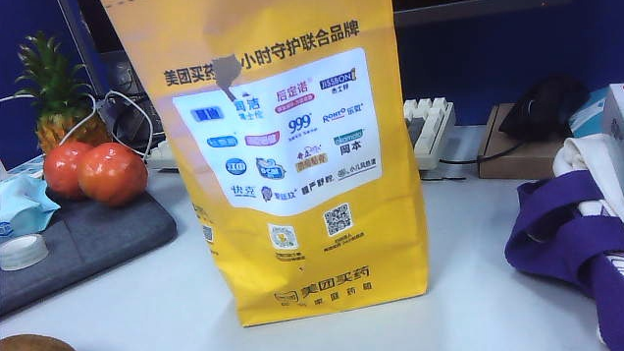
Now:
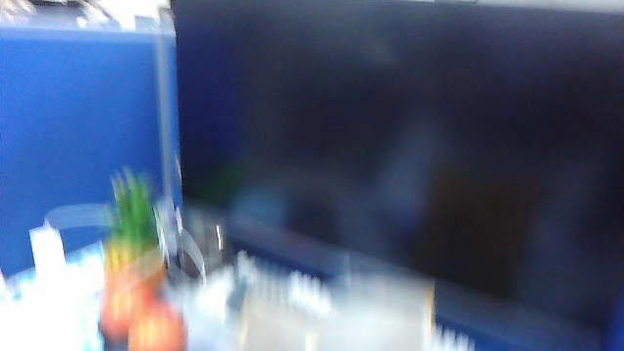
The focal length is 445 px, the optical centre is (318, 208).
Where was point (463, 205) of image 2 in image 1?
out of view
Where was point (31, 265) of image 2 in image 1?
out of view
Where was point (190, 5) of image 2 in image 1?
out of view
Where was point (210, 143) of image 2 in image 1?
out of view
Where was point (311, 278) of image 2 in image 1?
hidden
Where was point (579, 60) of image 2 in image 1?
out of view
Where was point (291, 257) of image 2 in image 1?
hidden
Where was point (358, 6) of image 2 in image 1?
out of view
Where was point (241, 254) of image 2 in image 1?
hidden
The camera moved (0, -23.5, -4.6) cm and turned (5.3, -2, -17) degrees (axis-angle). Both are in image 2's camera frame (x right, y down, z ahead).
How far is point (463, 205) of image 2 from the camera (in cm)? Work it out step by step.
Same point in image 1: out of view, so can't triangulate
Estimated depth ≈ 49.0 cm
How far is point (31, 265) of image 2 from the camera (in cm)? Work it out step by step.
Same point in image 1: out of view, so can't triangulate
Estimated depth ≈ 77.0 cm
